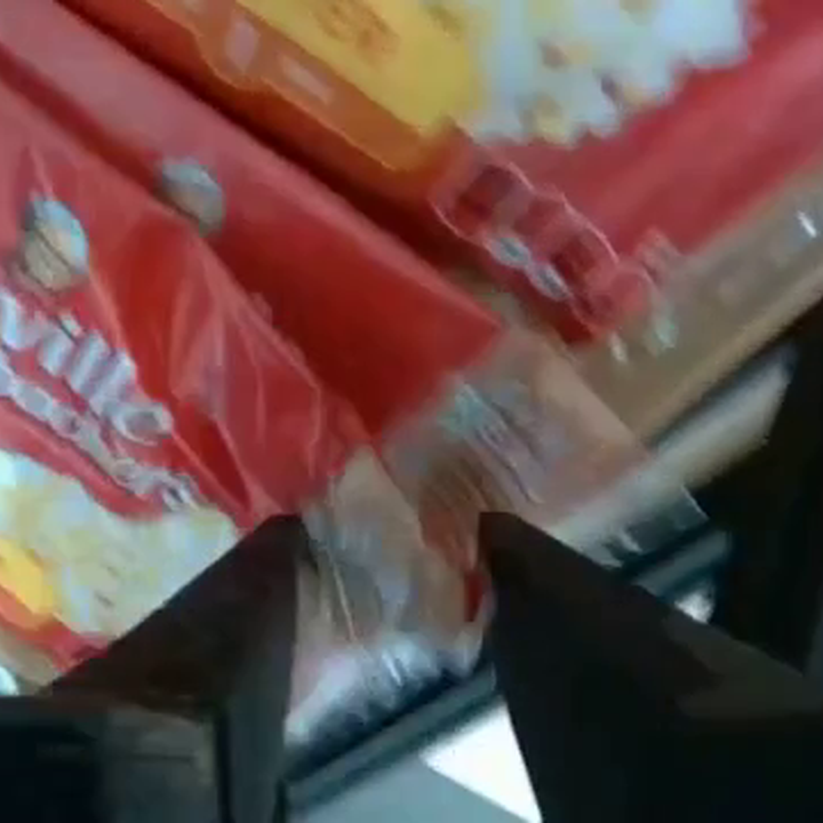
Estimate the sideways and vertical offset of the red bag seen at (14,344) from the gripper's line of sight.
57 mm left, then 25 mm up
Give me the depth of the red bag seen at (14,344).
117 mm
